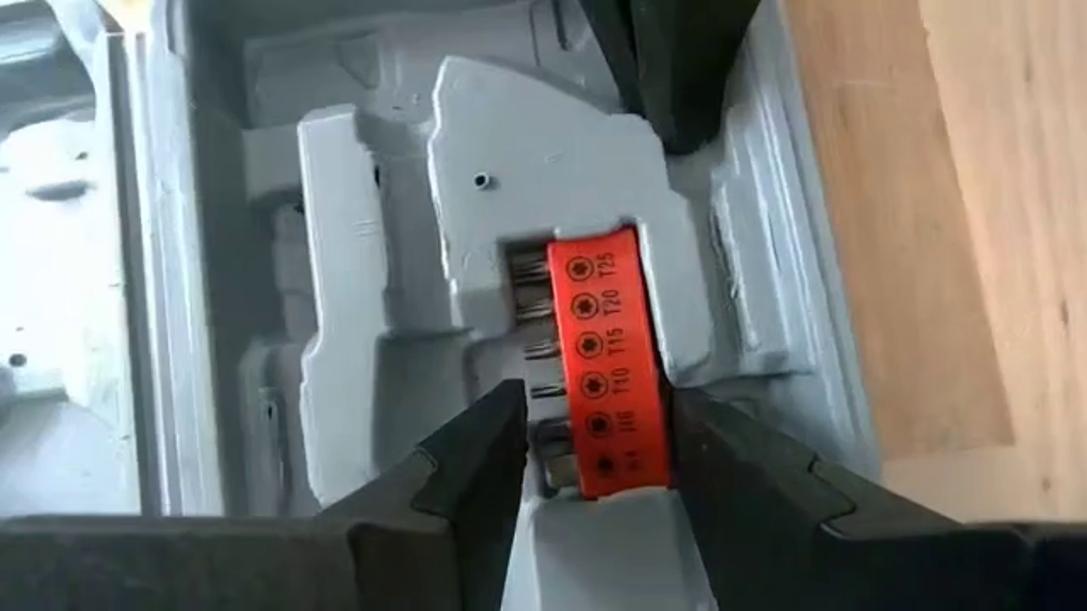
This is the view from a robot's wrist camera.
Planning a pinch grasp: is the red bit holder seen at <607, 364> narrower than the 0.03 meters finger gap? yes
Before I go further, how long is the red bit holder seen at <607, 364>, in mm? I'd say 47 millimeters.
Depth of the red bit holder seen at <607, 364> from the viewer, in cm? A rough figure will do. The depth is 10 centimeters.
